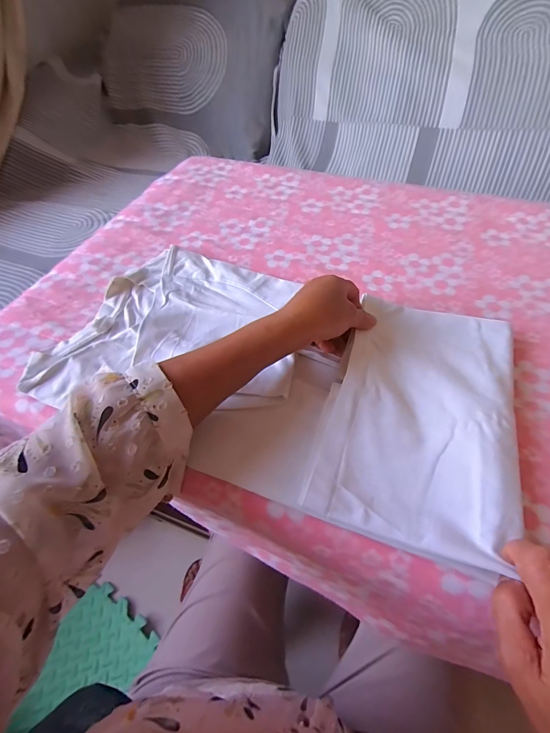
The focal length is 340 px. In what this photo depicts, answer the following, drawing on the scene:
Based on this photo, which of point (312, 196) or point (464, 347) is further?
point (312, 196)

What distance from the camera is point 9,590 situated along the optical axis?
18.9cm

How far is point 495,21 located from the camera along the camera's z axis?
3.502 feet

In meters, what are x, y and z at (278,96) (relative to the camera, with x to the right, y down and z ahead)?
(0.013, -1.065, 1.350)

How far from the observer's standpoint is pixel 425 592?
270 mm

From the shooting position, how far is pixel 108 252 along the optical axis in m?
0.52

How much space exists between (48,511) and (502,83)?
1.50 meters

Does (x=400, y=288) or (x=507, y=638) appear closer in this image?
(x=507, y=638)

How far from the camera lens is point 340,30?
1.21m

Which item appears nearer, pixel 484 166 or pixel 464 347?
pixel 464 347

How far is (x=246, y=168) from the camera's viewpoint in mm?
684

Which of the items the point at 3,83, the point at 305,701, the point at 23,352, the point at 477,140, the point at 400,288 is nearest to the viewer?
the point at 305,701

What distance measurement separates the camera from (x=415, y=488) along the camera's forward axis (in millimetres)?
288

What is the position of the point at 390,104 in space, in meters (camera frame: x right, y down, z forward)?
(0.390, -0.886, 1.158)

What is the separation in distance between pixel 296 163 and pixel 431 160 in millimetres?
474

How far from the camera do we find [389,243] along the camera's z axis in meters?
0.52

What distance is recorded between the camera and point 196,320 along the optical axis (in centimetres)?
42.7

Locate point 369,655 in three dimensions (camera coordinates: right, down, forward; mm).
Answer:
(123, 375, 445)

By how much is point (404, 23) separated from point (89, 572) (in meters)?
1.68

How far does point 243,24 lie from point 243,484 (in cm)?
183.1

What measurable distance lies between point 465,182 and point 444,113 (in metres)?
0.22

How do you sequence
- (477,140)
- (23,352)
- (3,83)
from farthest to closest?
(3,83)
(477,140)
(23,352)

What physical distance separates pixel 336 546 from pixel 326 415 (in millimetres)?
112
